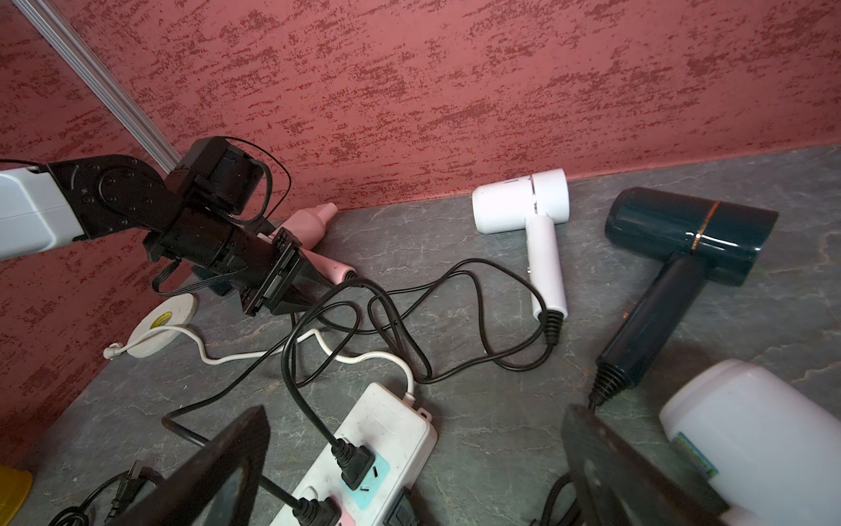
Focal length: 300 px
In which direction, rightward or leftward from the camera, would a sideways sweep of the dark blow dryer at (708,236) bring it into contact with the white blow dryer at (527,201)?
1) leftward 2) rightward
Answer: 1
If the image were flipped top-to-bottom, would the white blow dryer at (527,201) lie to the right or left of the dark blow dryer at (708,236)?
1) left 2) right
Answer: 1
